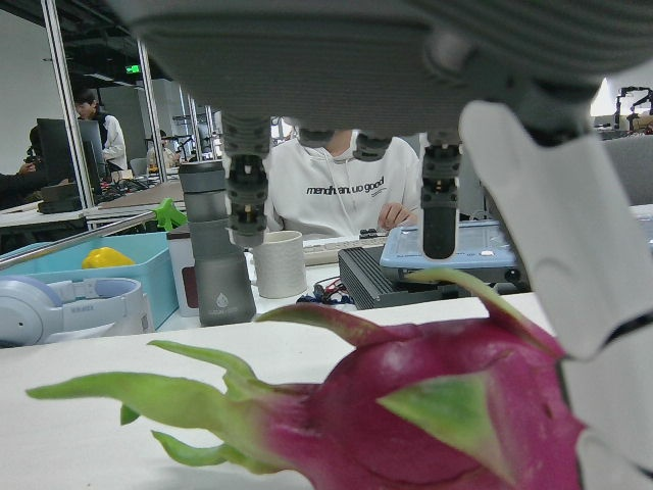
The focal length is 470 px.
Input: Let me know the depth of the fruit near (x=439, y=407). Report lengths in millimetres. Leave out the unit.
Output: 126
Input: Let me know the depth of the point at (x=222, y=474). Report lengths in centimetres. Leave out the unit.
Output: 25.3
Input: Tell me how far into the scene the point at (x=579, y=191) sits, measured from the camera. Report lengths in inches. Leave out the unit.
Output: 2.7
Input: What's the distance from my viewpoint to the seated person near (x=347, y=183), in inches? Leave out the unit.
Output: 54.6
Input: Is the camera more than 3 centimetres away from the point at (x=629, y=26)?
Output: Yes
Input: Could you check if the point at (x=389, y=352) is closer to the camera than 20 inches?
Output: Yes
